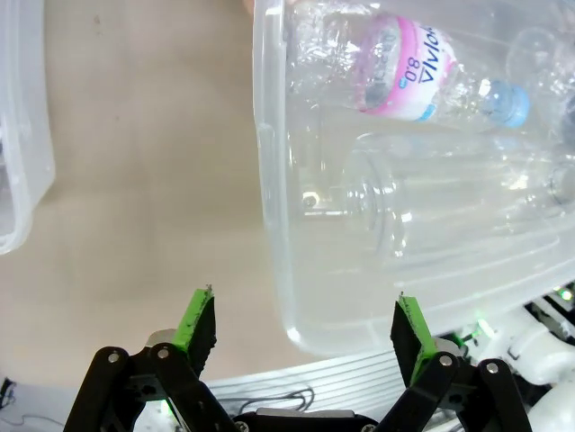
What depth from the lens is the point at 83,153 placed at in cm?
25.3

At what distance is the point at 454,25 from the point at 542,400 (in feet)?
2.08

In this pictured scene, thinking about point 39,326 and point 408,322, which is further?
point 39,326

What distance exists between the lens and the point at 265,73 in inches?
9.98

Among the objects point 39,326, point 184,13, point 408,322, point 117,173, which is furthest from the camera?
point 39,326

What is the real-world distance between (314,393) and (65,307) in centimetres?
56.2

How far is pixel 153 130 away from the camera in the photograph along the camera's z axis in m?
0.26

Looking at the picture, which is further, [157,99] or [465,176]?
[465,176]

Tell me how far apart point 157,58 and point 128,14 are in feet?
0.17

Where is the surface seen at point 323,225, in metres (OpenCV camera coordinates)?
(0.034, 0.009, 0.306)

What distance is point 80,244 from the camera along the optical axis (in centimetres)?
28.5

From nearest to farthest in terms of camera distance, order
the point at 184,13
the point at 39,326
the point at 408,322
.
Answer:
1. the point at 408,322
2. the point at 184,13
3. the point at 39,326

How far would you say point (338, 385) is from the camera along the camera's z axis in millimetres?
672

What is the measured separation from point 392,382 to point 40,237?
31.26 inches

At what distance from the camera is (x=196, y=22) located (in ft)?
0.76

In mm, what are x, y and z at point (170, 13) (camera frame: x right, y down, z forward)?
(-97, -169, 223)

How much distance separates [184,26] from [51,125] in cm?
14.9

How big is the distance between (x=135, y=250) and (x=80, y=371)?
0.750 feet

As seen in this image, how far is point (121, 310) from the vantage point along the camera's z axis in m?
0.32

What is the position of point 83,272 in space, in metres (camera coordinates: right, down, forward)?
(-0.217, 0.059, 0.297)

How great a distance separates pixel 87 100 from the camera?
235 millimetres

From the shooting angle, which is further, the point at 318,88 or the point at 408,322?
the point at 318,88

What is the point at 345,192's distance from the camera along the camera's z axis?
29.7cm
